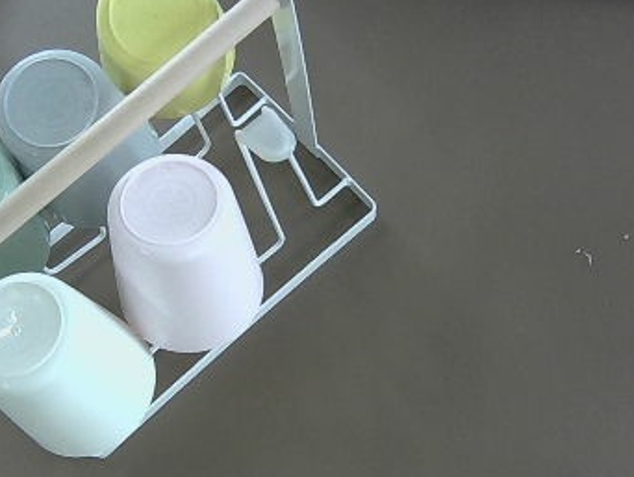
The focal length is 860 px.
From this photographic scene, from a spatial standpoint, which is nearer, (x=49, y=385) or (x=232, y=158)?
(x=49, y=385)

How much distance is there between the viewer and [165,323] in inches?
16.17

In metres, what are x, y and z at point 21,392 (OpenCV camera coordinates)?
(-0.125, 0.065, 0.354)

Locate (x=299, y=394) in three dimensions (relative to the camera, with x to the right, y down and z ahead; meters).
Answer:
(-0.010, 0.092, 0.506)

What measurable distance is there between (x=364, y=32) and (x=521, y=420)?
10.57 inches

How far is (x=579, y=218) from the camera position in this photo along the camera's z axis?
53.2cm

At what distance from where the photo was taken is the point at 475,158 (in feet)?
1.799

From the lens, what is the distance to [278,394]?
0.506m

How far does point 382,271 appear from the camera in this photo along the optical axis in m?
0.528

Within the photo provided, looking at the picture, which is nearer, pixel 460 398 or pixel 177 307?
pixel 177 307

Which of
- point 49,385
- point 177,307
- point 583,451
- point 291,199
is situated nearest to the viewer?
point 49,385

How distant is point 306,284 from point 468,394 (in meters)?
0.115

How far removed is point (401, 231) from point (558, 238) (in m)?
0.093

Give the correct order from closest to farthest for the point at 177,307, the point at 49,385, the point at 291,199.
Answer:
the point at 49,385 → the point at 177,307 → the point at 291,199

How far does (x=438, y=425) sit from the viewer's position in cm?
49.6

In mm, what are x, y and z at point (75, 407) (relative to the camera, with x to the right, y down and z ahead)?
(-108, 75, 375)

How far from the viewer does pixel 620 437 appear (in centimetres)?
48.9

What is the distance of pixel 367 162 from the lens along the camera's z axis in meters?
0.552

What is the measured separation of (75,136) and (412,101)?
0.245 m

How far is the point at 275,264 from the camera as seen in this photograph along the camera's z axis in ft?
1.746

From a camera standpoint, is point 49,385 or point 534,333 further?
point 534,333

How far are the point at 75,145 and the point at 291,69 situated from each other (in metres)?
0.140

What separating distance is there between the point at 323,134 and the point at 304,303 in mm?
112
